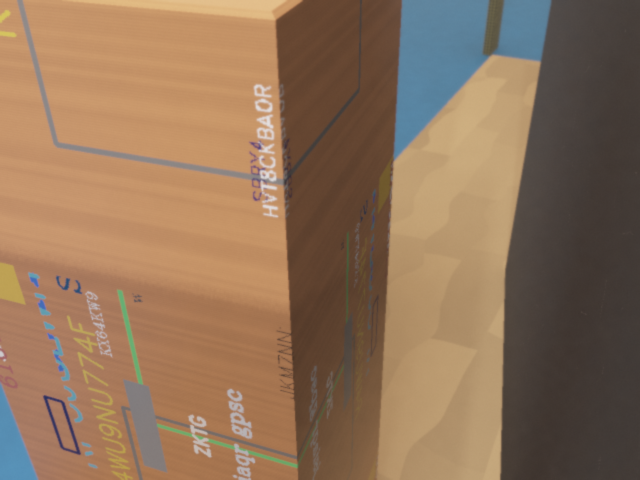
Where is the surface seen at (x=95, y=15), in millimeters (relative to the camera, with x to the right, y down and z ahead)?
(-30, -30, 90)

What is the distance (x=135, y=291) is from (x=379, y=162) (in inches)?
2.36

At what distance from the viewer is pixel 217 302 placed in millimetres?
112

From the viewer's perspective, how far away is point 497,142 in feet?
1.548

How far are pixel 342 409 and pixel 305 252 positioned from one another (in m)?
0.061

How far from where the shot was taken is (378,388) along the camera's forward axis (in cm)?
19.9

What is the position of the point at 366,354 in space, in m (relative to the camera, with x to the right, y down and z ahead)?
(0.012, 0.029, 0.173)

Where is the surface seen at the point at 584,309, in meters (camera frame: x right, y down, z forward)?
(0.050, 0.013, 0.128)

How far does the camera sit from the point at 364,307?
160 millimetres

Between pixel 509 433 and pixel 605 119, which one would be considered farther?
pixel 509 433

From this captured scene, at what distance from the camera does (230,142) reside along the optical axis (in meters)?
0.094

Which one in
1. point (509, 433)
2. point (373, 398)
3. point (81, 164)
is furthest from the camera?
point (509, 433)

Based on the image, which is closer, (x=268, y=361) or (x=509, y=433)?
(x=268, y=361)

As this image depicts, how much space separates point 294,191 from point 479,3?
4256mm

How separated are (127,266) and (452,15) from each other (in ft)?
13.075

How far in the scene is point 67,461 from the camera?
6.22 inches

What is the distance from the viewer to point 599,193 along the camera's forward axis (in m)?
0.127

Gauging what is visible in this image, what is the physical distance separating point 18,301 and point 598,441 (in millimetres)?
106

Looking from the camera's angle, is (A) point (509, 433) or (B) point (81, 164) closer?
(B) point (81, 164)

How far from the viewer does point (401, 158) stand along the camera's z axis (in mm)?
454

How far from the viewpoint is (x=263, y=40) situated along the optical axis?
8.4 cm

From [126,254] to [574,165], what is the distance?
10.6 cm

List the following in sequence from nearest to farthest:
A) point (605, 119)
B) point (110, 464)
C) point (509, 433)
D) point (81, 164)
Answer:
point (81, 164)
point (605, 119)
point (110, 464)
point (509, 433)
